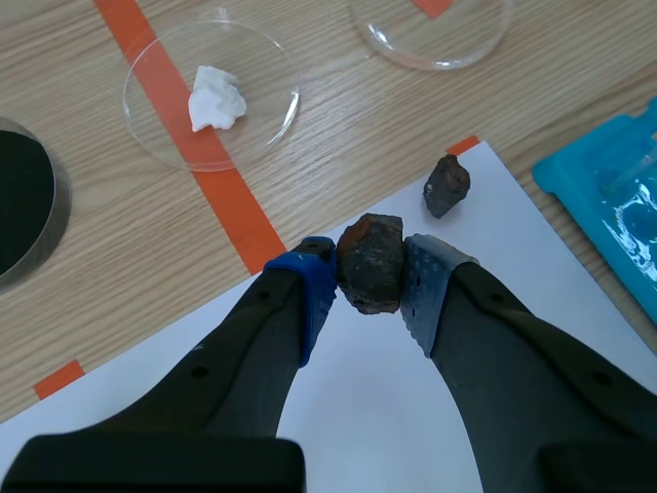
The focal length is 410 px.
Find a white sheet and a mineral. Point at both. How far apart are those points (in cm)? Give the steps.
White sheet: at (371, 411), depth: about 17.2 cm
Mineral: at (371, 263), depth: about 11.7 cm
Gap in the image plane: about 6.5 cm
Depth gap = 17.2 - 11.7 = 5.5 cm
Straight-line distance = sqrt(gap in the image plane^2 + depth gap^2) = sqrt(6.5^2 + 5.5^2) = 8.5 cm
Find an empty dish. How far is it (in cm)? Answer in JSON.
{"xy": [457, 45], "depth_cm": 22.4}
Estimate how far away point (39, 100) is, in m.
0.205
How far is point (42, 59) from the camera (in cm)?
21.1
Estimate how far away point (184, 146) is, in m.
0.201
